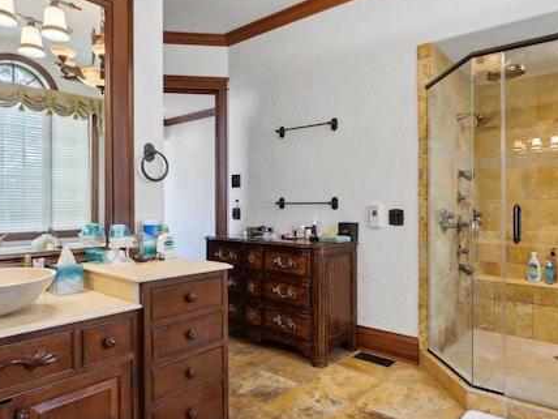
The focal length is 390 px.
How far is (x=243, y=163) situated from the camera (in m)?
3.88

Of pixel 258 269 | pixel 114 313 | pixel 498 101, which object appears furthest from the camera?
pixel 258 269

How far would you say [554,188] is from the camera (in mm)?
3117

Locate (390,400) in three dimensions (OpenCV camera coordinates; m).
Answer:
(0.66, 1.11, 2.24)

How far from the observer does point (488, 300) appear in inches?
100

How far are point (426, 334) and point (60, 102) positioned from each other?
8.59 ft

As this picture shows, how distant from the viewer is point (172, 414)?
68.2 inches

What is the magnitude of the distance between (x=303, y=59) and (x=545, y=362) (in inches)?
116

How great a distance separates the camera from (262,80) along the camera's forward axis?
3.70 metres

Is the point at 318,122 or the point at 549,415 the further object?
the point at 318,122

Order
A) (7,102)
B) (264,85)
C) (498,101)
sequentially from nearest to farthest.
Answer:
(7,102), (498,101), (264,85)

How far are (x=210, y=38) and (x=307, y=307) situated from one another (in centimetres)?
280

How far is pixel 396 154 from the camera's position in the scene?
9.22 ft

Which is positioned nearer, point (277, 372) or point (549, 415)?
point (549, 415)

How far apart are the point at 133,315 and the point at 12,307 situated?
1.31ft

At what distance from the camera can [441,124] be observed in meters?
2.65

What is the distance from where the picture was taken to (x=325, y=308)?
2.74 metres

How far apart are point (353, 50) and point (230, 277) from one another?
209cm

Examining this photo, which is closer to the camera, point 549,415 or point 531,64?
point 549,415

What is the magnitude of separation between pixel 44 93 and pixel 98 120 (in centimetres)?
25

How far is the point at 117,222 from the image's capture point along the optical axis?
218cm

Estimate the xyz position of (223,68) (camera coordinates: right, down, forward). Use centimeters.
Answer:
(-54, -141, 397)

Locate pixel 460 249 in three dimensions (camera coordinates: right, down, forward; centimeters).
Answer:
(125, 28, 259)
